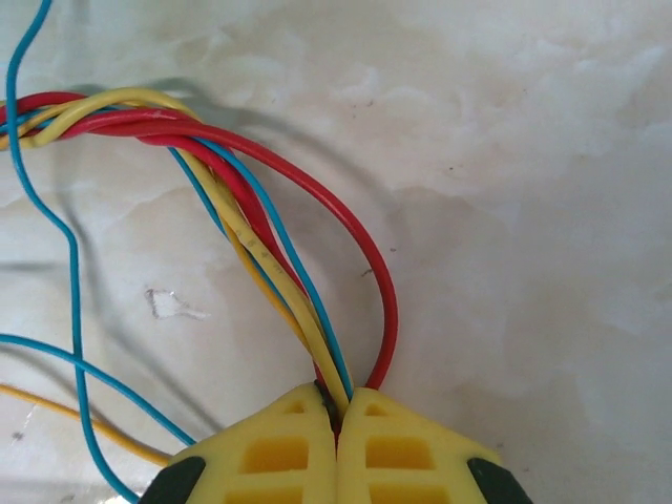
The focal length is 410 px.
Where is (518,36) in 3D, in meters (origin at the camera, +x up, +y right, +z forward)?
(0.055, 0.046, 0.102)

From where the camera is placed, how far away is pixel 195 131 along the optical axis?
3.83 inches

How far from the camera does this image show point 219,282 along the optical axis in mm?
105

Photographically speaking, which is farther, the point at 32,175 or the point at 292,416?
the point at 32,175

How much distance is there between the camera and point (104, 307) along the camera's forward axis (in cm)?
10.7

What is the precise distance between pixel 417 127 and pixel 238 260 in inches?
2.20

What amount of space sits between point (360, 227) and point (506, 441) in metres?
0.061

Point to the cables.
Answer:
[247, 205]

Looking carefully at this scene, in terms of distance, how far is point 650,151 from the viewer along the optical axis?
3.86 inches

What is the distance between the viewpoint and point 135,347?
0.346ft

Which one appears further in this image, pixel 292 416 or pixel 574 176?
pixel 574 176

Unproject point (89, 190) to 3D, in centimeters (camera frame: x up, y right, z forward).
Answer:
(1.8, -6.6, 10.9)

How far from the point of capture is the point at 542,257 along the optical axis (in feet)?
0.323

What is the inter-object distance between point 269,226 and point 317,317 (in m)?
0.025

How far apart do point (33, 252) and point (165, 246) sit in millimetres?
37

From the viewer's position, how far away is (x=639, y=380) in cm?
9.5

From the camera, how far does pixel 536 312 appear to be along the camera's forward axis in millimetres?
98
